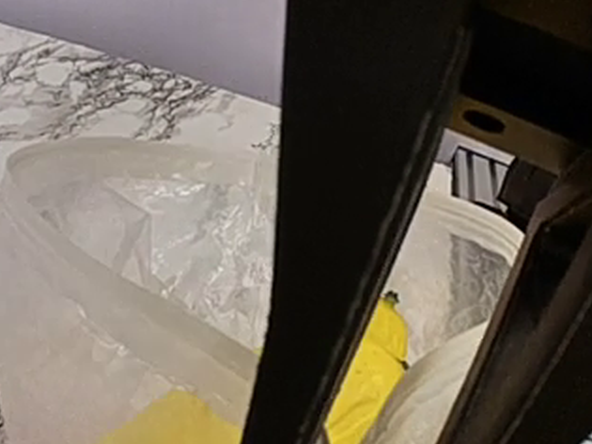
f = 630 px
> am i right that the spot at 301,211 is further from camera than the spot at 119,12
No.
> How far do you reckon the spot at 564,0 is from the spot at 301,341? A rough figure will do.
The actual distance between the spot at 564,0 and the spot at 301,341 is close to 46 mm.
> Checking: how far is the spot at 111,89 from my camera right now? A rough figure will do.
In camera coordinates, the spot at 111,89 has a depth of 637 mm.
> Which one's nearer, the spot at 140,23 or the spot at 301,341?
Comparing how far the spot at 140,23 and the spot at 301,341 are from the camera, the nearer is the spot at 301,341.
